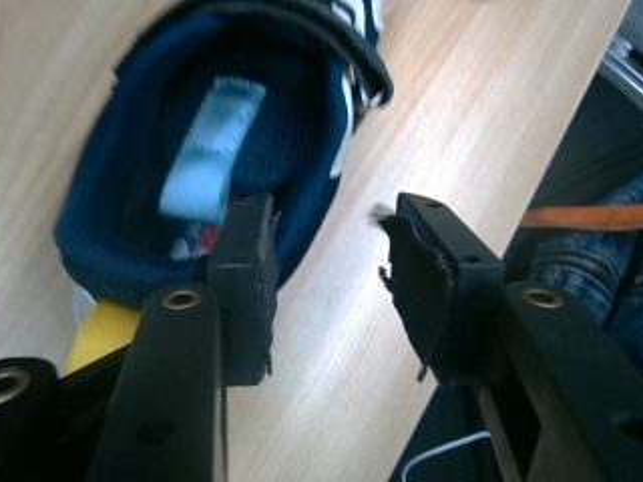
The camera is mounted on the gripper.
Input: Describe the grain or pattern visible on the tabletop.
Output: Light streaky wood grain
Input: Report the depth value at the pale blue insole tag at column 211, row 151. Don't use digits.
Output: Fourteen centimetres.
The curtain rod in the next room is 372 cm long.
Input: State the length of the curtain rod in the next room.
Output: 372 cm
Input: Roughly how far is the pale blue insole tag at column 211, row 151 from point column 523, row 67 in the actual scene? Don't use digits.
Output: Twenty centimetres.
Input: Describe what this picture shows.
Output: A black two-fingered gripper with worn pads is open beside a dark blue shoe on a light wooden table, with someone's denim-clad leg partly visible at the right.
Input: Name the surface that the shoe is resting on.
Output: A wooden tabletop
